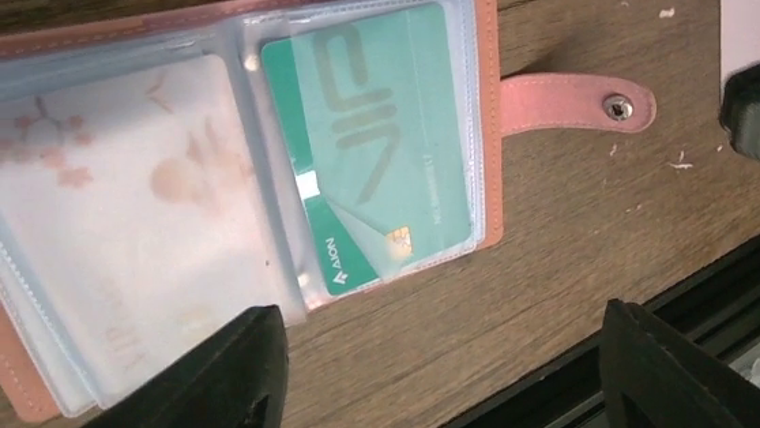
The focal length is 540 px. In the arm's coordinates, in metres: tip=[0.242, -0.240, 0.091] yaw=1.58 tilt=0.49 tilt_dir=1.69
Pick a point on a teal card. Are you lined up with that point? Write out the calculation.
Teal card: at (361, 89)
Going straight down, the gripper lands at: (321, 175)
Error right in the picture: about 0.014 m
Error up in the picture: about 0.024 m
Picture right, in the arm's axes = (cos(yaw), sin(yaw)) = (cos(1.58), sin(1.58)) = (-0.009, 1.000)
Picture up, in the arm's axes = (-sin(yaw), cos(yaw)) = (-1.000, -0.009)
Move = error right * picture right + error up * picture up = 0.014 * (-0.009, 1.000) + 0.024 * (-1.000, -0.009) = (-0.024, 0.014) m
Goal = tip + move = (0.242, -0.240) + (-0.024, 0.014) = (0.218, -0.226) m
Length of the move = sqrt((-0.024)^2 + 0.014^2) = 0.028 m
Lined up (within 0.02 m)? 0.028 >= 0.02, so no
